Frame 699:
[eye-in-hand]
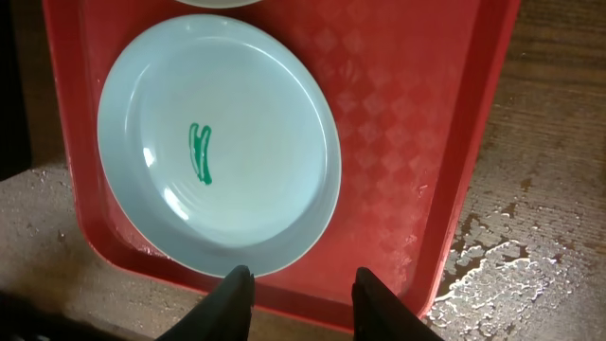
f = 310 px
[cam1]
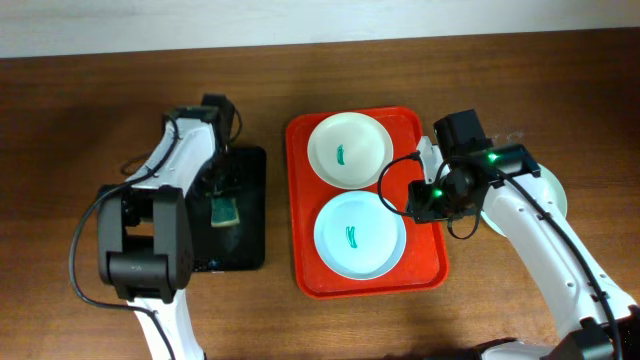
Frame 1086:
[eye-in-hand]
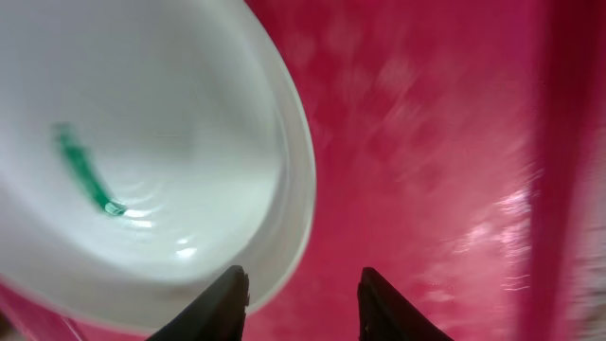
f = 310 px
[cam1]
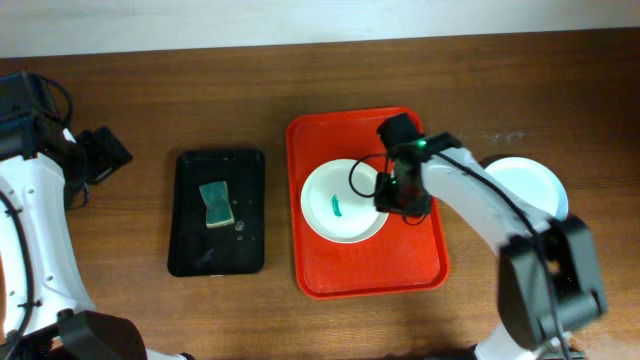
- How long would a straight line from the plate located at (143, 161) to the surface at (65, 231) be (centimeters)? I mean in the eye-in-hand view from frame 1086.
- 6.9 cm.
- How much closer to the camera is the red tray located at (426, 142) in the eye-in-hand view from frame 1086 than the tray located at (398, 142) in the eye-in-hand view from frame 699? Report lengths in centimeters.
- 7.6 cm.
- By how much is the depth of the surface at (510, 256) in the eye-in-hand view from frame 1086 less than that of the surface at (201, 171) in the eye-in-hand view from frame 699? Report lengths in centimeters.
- 9.6 cm.
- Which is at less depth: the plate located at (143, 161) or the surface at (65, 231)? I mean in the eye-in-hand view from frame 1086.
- The plate located at (143, 161).
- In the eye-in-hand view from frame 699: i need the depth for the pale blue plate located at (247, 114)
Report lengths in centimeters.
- 21.6 cm.
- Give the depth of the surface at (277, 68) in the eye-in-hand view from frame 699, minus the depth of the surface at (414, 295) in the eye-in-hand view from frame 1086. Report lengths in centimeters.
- 4.2 cm.
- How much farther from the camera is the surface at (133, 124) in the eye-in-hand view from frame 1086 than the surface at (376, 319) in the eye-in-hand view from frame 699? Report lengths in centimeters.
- 6.7 cm.
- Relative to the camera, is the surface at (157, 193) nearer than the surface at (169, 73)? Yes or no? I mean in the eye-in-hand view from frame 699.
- No.
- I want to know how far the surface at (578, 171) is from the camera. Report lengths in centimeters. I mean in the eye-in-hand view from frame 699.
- 18.3 cm.
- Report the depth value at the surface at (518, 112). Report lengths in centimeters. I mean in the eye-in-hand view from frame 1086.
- 11.6 cm.
